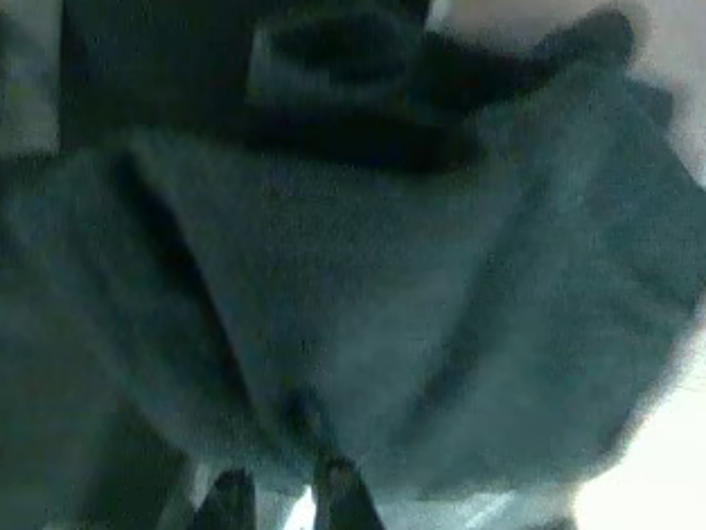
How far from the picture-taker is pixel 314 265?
0.108 m

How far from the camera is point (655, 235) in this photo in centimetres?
13.5

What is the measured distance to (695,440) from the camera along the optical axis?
0.695 feet

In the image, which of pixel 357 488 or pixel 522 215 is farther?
pixel 522 215

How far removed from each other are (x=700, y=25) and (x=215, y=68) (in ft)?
0.385

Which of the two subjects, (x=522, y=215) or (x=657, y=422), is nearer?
(x=522, y=215)

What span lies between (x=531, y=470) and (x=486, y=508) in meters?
0.012

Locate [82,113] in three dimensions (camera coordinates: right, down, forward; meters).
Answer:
(-0.048, -0.027, 0.123)

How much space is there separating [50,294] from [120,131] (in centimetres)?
3.2

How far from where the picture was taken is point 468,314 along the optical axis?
0.120 m

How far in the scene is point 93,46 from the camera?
121 millimetres

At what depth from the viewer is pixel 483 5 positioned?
17.2 centimetres

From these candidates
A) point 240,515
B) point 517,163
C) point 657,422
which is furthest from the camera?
point 657,422

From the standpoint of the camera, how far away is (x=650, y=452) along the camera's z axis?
0.697ft

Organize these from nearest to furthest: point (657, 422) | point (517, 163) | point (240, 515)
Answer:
point (240, 515) → point (517, 163) → point (657, 422)

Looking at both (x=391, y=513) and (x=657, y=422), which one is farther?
(x=657, y=422)

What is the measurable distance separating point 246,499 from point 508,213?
0.060 m

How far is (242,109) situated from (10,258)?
0.049 metres

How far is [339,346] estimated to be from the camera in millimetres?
109

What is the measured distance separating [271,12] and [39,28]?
4.1 centimetres

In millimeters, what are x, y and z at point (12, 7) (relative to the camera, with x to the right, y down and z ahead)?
(-59, -45, 119)

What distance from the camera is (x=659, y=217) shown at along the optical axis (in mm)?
135

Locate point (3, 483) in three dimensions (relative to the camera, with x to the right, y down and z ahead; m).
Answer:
(-0.069, 0.043, 0.138)
